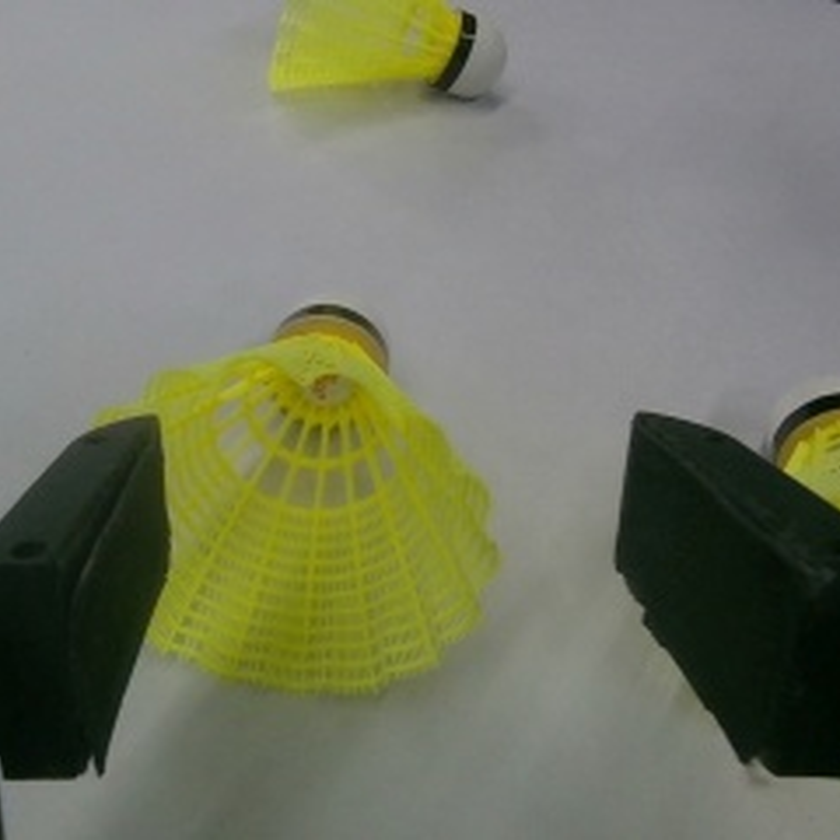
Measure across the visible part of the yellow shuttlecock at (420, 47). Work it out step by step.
Actual span ≈ 8.2 cm
Edge pixels: (279, 42), (506, 51)
Span in the image = √((506 - 279)² + (51 - 42)²) = 227 px
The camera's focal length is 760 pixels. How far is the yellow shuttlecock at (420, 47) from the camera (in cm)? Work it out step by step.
Distance from the camera = focal length × actual span / span in the image = 760 × 8.2 / 227 = 27.5 cm
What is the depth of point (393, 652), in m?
0.132
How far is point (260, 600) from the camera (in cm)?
14.3
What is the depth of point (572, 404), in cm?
18.7
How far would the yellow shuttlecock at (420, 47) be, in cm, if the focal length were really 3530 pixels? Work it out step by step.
Distance from the camera = focal length × actual span / span in the image = 3530 × 8.2 / 227 = 127.5 cm
